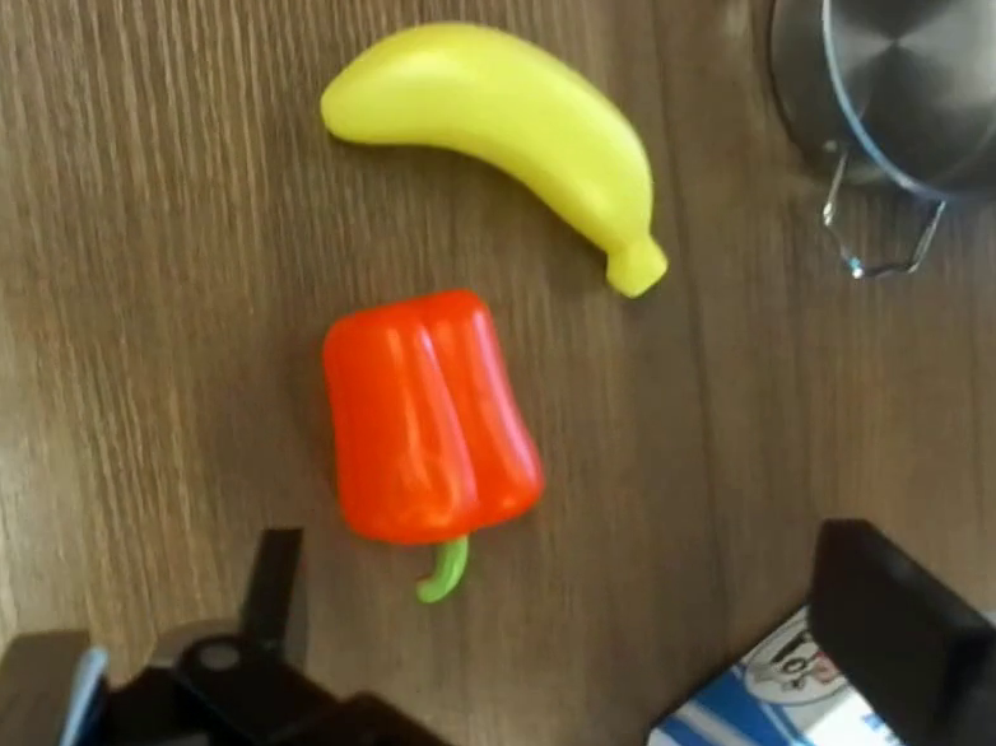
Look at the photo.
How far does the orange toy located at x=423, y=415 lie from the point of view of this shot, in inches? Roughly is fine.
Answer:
9 inches
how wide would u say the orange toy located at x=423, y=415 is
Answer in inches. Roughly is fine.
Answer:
2 inches
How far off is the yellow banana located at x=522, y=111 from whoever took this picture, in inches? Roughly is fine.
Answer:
9 inches
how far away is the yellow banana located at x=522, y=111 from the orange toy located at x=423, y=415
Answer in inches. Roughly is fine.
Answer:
3 inches
